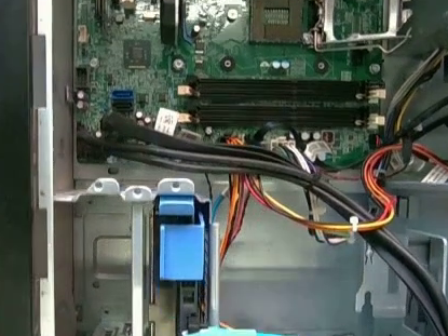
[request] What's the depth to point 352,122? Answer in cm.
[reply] Around 35.6cm.
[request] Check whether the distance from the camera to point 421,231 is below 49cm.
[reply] yes
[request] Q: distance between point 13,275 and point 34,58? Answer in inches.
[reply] It comes to 3.7in.
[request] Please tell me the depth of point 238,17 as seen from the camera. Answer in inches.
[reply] Approximately 13.8in.
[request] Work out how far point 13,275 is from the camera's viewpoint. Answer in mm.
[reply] Looks like 174mm.
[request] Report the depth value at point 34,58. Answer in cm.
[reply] That's 18.2cm.
